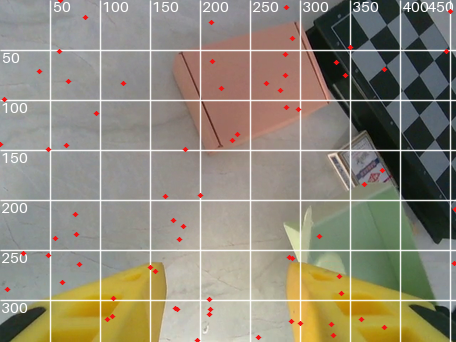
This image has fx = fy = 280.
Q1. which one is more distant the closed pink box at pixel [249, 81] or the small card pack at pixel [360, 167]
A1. It's the small card pack.

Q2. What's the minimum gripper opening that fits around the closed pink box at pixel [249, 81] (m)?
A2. My estimate is 0.105m.

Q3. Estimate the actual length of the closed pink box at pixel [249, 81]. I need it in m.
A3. around 0.157m

